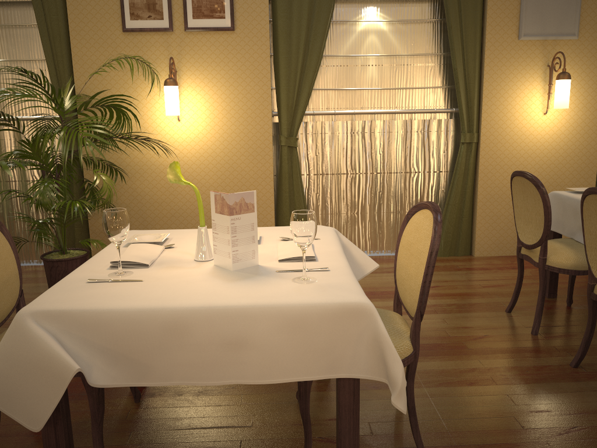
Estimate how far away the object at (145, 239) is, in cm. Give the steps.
Opposite edges: (126, 239), (167, 237)
True span ≈ 17.9 cm
Span in the image = √((167 − 126)² + (239 − 237)²) = 41 px
Focal length ≈ 520 px
Distance = focal length × true span / span in the image = 520 × 17.9 / 41 = 227.0 cm
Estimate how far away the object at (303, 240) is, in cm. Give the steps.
Opposite edges: (303, 209), (303, 283)
True span ≈ 24.0 cm
Span in the image = 283 − 209 = 74 px
Distance = focal length × true span / span in the image = 520 × 24.0 / 74 = 168.6 cm
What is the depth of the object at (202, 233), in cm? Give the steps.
Opposite edges: (175, 161), (208, 261)
True span ≈ 39.7 cm
Span in the image = √((208 − 175)² + (261 − 161)²) = 105 px
Distance = focal length × true span / span in the image = 520 × 39.7 / 105 = 196.6 cm
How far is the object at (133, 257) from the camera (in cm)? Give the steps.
Opposite edges: (110, 266), (164, 247)
True span ≈ 22.2 cm
Span in the image = √((164 − 110)² + (266 − 247)²) = 57 px
Distance = focal length × true span / span in the image = 520 × 22.2 / 57 = 202.5 cm
